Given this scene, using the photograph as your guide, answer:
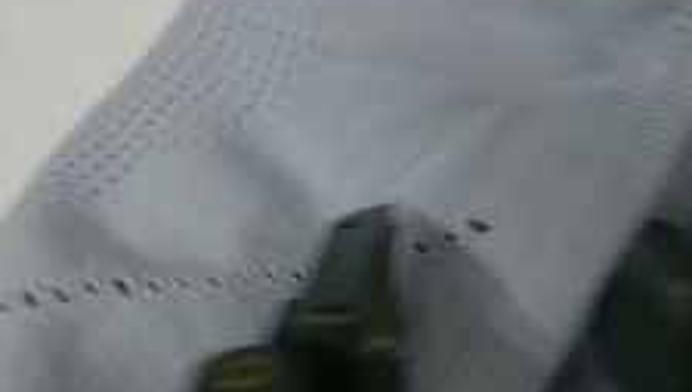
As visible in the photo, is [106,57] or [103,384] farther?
[106,57]

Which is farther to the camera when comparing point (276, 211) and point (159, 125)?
point (159, 125)

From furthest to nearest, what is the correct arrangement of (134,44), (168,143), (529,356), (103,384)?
1. (134,44)
2. (168,143)
3. (103,384)
4. (529,356)

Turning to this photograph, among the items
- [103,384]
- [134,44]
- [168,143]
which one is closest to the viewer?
[103,384]

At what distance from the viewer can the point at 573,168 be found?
8.7 cm

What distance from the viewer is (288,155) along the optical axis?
11.3 centimetres

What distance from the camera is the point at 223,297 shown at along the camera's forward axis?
10.4cm

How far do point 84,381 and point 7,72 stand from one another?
0.133 metres

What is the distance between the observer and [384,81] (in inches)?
4.29

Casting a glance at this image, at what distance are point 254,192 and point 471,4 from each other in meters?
0.046

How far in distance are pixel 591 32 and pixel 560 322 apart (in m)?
0.043

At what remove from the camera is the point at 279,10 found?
131 mm

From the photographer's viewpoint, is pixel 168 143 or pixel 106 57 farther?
pixel 106 57

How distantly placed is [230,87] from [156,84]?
0.017m

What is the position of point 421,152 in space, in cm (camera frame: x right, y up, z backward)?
(1.1, 0.6, -9.9)

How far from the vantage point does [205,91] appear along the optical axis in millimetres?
131

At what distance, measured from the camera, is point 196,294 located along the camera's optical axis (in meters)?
0.106

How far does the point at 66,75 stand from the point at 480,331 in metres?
0.156

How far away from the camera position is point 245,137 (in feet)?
0.396

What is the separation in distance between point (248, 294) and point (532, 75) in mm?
53

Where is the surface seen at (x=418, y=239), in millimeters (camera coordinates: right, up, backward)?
(10, -6, -92)

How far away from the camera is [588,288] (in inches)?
3.20

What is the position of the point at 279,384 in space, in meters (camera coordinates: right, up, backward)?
(-0.006, -0.018, -0.065)
